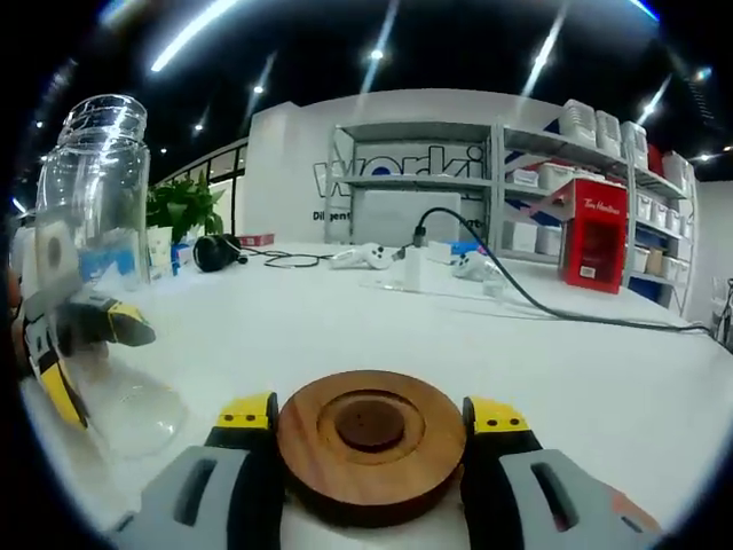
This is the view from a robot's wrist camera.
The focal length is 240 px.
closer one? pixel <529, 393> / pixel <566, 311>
pixel <529, 393>
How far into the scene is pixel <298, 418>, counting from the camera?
approx. 3 inches
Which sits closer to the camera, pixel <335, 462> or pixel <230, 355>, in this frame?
pixel <335, 462>
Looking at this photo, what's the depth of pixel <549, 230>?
approx. 63 inches
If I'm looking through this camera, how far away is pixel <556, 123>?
approx. 68 inches
